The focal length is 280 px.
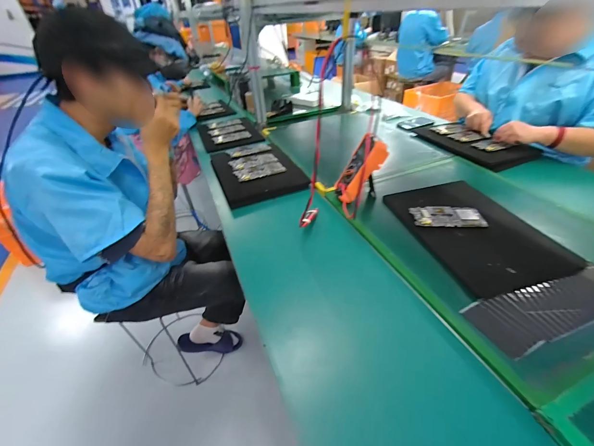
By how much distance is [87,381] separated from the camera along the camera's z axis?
1.253 m

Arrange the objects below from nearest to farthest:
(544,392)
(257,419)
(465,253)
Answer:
(544,392), (465,253), (257,419)

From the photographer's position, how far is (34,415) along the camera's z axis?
1.133m

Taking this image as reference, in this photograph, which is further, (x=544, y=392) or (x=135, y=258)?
(x=135, y=258)

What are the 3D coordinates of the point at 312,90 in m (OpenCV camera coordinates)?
(0.091, -0.774, 1.650)

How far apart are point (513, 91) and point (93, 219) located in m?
1.275

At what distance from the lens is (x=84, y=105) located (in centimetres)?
59.8

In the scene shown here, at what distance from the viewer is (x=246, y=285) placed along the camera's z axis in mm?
592

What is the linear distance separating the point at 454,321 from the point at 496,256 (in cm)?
19.1

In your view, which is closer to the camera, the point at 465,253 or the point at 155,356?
the point at 465,253

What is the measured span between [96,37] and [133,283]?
1.854ft

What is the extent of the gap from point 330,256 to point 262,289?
0.170 meters

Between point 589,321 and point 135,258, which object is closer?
point 589,321

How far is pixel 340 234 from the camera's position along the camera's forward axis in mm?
675

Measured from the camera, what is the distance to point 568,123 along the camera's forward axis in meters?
0.856

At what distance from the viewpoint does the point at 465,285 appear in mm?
527

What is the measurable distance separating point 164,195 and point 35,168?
0.727ft

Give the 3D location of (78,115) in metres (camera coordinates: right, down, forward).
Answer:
(-0.461, -0.227, 0.595)

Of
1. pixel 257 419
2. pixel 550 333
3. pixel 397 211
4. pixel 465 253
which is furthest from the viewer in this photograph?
pixel 257 419

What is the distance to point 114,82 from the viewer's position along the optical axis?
0.548m

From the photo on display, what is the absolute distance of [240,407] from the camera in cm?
119.2

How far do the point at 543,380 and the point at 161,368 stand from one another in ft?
4.364

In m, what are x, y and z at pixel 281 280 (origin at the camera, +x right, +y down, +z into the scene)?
(-0.033, 0.125, 0.614)
